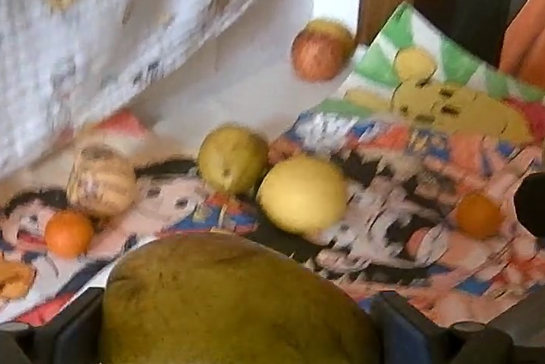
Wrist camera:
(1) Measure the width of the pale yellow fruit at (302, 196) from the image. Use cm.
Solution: 6.2 cm
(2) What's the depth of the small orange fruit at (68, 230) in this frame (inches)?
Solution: 14.6 in
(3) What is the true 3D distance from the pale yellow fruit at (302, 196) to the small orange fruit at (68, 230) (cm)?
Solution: 16.4 cm
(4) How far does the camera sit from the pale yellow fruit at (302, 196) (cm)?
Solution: 39.7 cm
